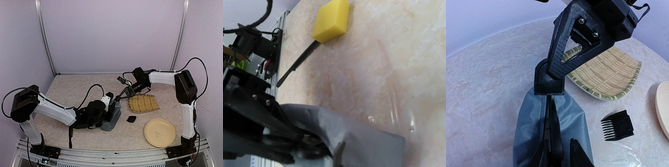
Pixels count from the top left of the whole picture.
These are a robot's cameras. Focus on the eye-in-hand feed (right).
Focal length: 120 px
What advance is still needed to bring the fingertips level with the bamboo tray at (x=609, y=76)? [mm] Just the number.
193
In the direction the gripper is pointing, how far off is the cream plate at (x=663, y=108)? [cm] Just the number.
10.7
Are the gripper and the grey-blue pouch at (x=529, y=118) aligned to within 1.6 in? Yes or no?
yes
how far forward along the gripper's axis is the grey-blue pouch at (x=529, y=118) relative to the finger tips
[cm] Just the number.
2.5
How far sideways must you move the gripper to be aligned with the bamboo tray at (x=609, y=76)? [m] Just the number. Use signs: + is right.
+0.124
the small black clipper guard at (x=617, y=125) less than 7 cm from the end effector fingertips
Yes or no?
no
